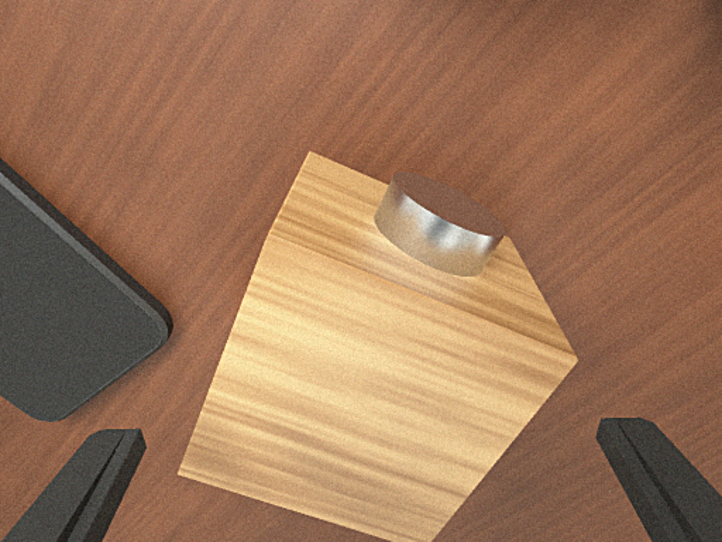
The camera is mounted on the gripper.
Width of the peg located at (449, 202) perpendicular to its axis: 3.0 cm
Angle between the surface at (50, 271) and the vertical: 90°
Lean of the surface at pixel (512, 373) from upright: 90°
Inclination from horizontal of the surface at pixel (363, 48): 0°
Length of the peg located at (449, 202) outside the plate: 1.1 cm
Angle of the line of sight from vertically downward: 28°
